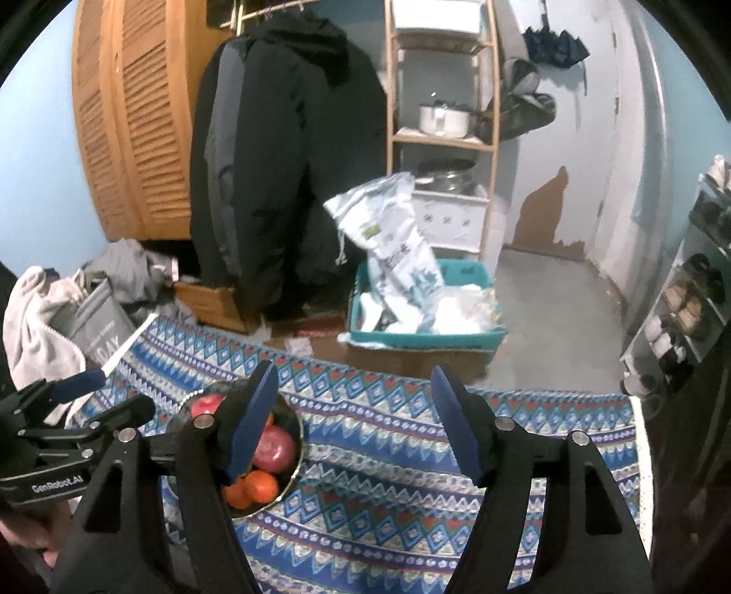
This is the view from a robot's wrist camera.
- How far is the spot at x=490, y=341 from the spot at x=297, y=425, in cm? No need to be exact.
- around 44 centimeters
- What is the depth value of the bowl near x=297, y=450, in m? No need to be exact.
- around 0.33 meters
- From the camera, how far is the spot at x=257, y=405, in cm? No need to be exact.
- around 9 centimeters
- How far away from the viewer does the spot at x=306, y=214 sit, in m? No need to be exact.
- around 0.67 meters
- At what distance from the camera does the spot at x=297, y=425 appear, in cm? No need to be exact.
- around 37 centimeters
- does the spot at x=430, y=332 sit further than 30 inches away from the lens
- no
